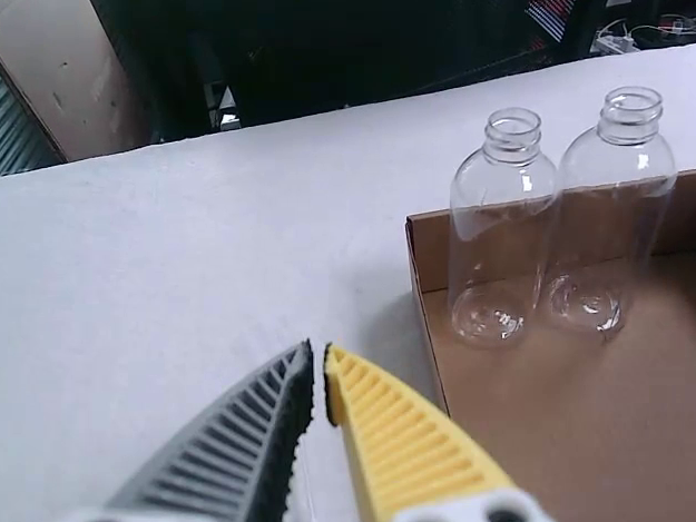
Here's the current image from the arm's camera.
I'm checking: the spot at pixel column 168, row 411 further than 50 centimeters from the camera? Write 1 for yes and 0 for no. 0
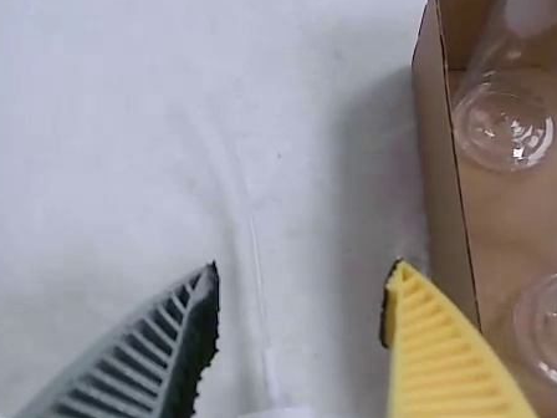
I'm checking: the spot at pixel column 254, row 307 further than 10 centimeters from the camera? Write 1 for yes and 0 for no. 1
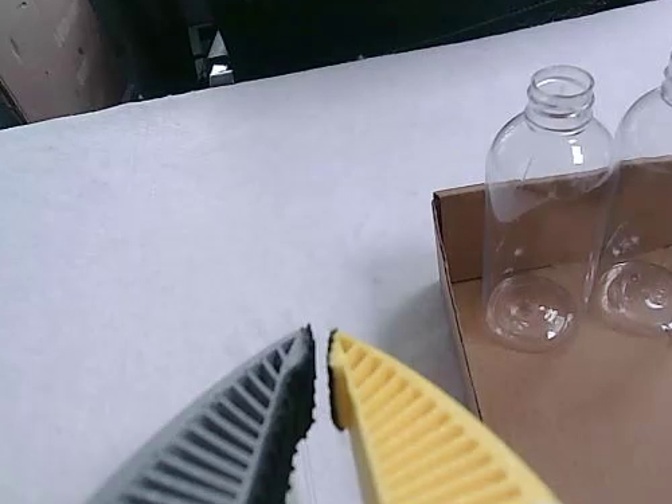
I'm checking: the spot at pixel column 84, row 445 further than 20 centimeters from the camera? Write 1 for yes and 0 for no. 1
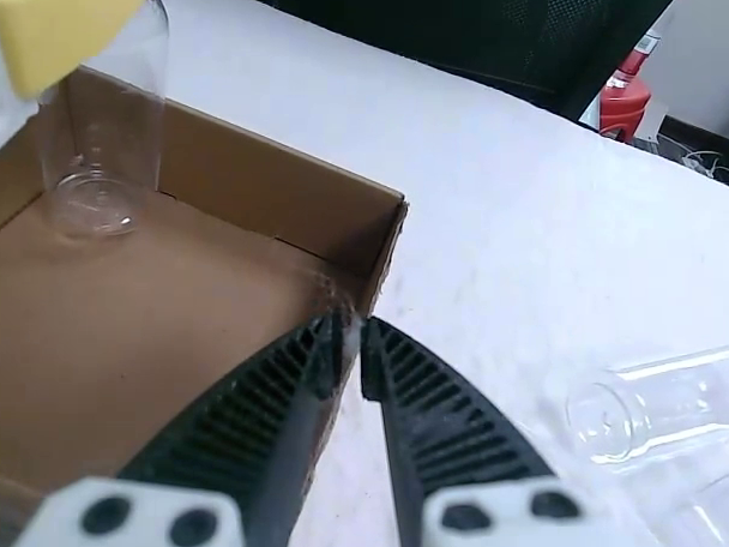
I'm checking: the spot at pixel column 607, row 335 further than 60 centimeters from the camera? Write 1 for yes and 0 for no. 0
